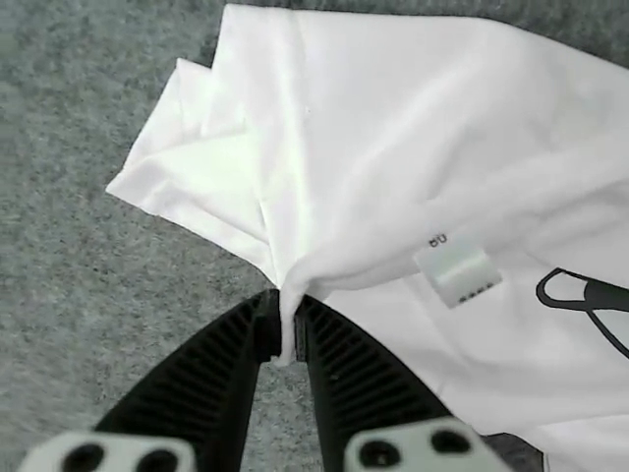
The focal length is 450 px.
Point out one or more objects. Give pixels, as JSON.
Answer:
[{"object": "neck label", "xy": [454, 270]}]

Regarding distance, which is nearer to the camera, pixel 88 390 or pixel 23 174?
pixel 23 174

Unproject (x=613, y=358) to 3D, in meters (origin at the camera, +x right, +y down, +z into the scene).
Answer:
(0.115, 0.047, 0.165)

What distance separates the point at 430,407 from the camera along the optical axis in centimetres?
8.4

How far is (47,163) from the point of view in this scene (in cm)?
16.7

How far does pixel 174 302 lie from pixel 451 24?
0.14m

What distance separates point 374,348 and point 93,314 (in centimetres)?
13.7

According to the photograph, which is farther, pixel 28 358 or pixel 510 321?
pixel 28 358

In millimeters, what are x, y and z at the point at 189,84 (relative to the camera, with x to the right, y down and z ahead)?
(-37, -48, 147)

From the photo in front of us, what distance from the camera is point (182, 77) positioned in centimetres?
14.8

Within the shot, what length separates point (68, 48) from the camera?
0.497ft

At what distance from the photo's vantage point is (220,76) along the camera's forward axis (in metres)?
0.14

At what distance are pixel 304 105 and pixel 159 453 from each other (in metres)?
0.11

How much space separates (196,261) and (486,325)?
0.12m

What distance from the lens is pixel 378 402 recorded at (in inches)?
3.40

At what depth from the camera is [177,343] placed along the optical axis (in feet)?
0.64

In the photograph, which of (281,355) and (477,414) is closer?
(281,355)

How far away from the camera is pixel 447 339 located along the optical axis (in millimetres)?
169
